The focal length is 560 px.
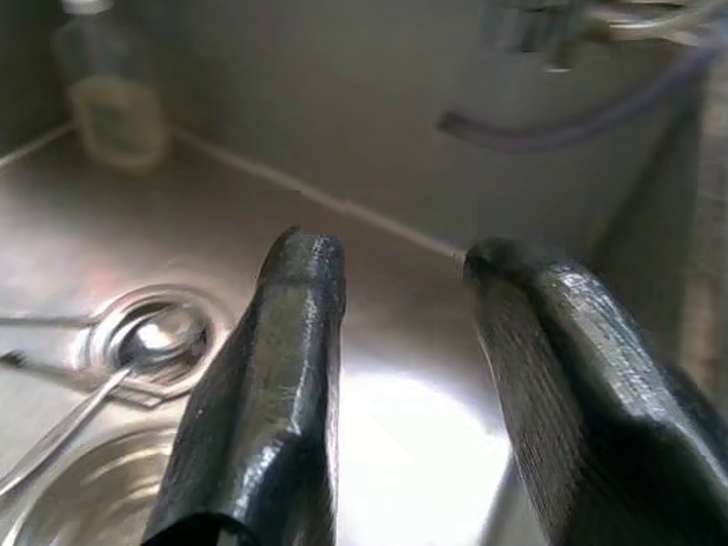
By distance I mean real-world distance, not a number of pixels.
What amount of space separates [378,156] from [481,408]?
22.2 cm

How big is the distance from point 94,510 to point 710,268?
1.128ft

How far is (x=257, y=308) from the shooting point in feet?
0.23

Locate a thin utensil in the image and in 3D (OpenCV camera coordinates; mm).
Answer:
(84, 408), at (-195, 95, 376)

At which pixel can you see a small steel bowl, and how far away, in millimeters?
(71,538), 316 millimeters

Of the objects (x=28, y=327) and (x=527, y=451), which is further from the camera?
(x=28, y=327)

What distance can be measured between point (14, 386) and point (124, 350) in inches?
3.00

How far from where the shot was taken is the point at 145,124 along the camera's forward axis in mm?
515

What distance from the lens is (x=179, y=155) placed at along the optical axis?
56.3cm

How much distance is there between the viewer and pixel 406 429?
38.9 centimetres

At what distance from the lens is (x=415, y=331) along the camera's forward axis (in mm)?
445

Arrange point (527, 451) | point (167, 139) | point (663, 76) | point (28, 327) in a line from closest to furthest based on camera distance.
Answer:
1. point (527, 451)
2. point (663, 76)
3. point (28, 327)
4. point (167, 139)

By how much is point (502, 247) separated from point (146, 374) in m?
0.37

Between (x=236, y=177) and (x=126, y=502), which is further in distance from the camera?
(x=236, y=177)

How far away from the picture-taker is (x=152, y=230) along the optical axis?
19.51 inches

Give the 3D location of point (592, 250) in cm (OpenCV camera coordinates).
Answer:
(16.9, -1.7, 41.0)

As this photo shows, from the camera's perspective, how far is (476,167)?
0.43 metres

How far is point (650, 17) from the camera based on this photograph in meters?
0.23

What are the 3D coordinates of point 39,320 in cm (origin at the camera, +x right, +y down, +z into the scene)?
(-25.6, 3.7, 42.0)
